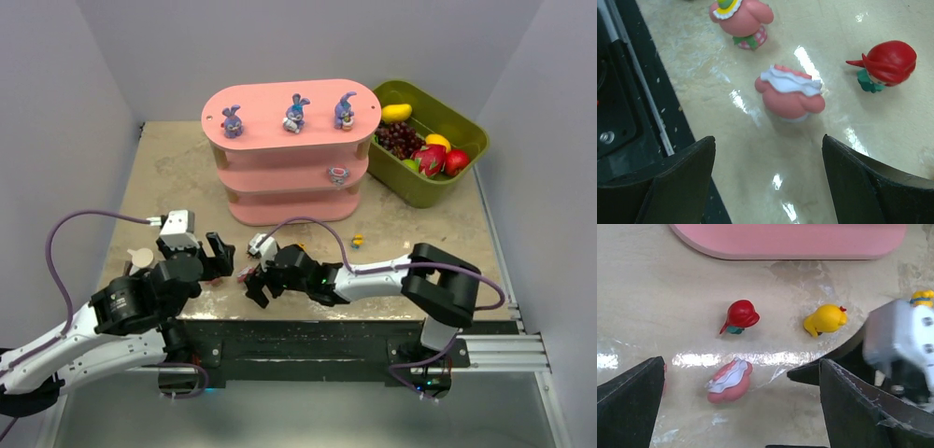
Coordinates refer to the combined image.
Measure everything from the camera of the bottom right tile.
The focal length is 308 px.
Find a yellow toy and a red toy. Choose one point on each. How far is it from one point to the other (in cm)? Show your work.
Yellow toy: at (825, 319), depth ≈ 38.5 cm
Red toy: at (740, 316), depth ≈ 35.0 cm
Gap across the image ≈ 10.4 cm
Depth gap = 38.5 − 35.0 = 3.5 cm
Straight-line distance = √(gap across the image² + depth gap²) = √(10.4² + 3.5²) = 11.0 cm
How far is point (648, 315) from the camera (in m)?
0.366
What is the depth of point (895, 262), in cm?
51.4
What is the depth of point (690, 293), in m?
0.390
